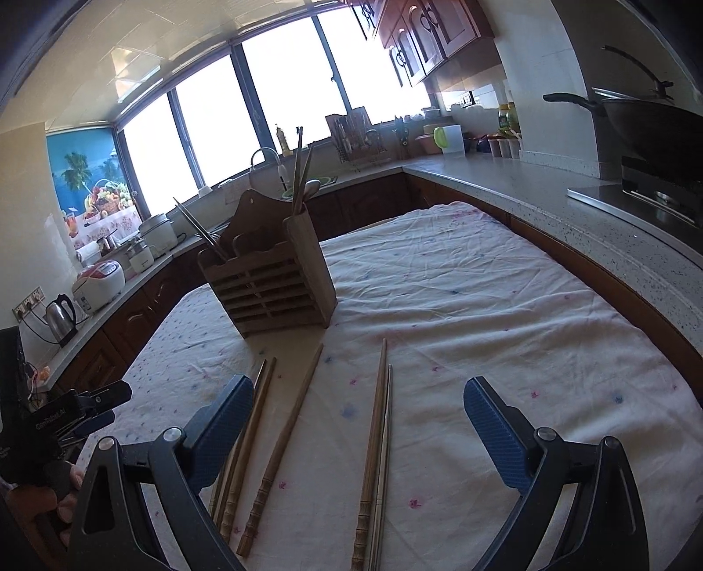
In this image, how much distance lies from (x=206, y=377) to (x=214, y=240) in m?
0.187

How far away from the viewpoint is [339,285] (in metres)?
0.414

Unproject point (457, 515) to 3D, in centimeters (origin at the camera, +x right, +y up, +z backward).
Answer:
(6.0, -12.8, -11.6)

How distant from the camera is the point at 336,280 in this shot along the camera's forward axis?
1.399 ft

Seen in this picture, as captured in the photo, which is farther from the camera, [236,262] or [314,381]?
[236,262]

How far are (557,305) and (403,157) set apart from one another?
62.37 inches

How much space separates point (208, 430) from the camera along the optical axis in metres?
0.070

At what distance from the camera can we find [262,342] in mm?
342

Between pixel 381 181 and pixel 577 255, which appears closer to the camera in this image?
pixel 577 255

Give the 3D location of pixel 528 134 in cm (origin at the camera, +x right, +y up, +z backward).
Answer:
(53.6, 52.4, -60.1)

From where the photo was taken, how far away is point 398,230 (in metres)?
0.537

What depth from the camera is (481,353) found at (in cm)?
22.0

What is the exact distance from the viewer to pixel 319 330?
0.332 meters

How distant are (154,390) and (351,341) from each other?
316 millimetres

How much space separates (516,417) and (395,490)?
0.373 feet

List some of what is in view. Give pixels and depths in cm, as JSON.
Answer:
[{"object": "wooden chopstick", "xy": [373, 443], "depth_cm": 18.1}, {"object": "slatted wooden utensil holder", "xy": [272, 290], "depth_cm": 31.7}, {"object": "flowered tablecloth", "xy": [483, 307], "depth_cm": 27.0}, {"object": "spoon", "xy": [312, 188], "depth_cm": 30.6}]

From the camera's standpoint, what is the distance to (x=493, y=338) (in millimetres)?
228
